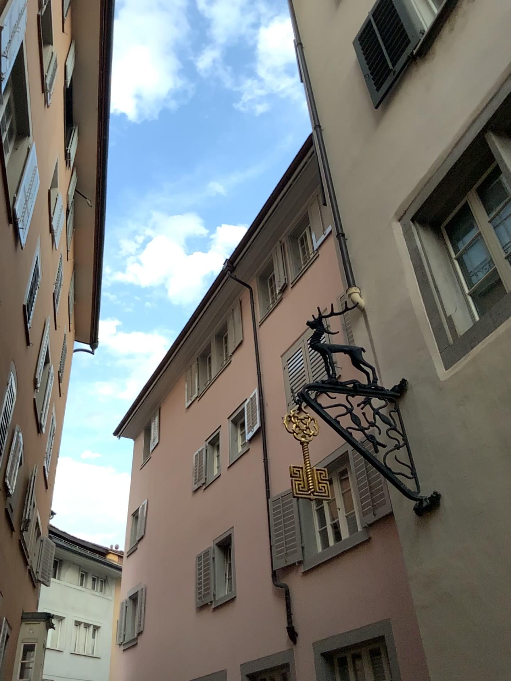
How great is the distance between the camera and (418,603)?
3.85 m

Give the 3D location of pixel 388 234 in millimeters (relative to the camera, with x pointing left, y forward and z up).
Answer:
(-1134, 4906, 900)

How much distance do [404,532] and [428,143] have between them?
301 centimetres

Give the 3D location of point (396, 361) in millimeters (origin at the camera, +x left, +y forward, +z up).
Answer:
(-1113, 4539, -183)

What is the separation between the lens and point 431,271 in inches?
171

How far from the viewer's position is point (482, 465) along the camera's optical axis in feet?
11.2

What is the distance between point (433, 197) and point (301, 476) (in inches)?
94.3

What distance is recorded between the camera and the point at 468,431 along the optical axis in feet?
11.8

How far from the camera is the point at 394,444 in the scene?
4.34 m

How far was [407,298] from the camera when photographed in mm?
4438

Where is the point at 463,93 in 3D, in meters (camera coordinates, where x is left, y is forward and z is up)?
(-1.52, 4.19, 1.80)

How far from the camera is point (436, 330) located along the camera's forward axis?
4.11 meters

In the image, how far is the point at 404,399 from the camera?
169 inches

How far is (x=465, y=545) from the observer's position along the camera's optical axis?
346 centimetres
